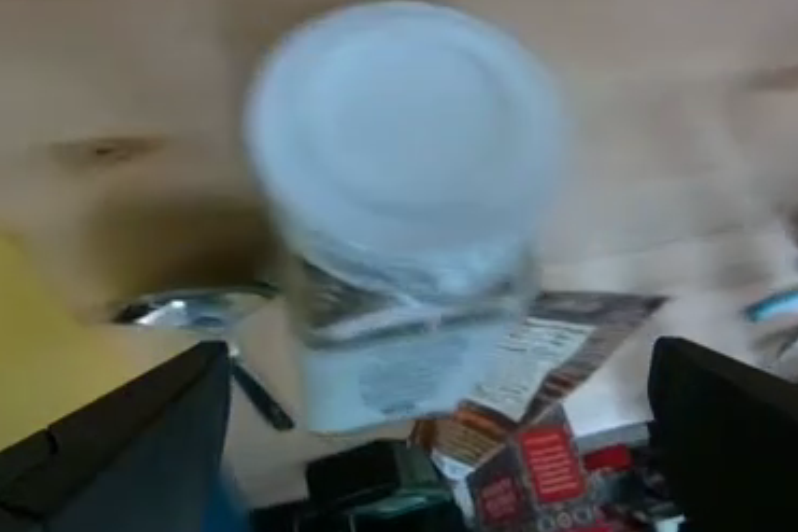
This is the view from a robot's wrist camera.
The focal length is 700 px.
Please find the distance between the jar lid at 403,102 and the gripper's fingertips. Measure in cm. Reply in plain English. approx 4.1 centimeters
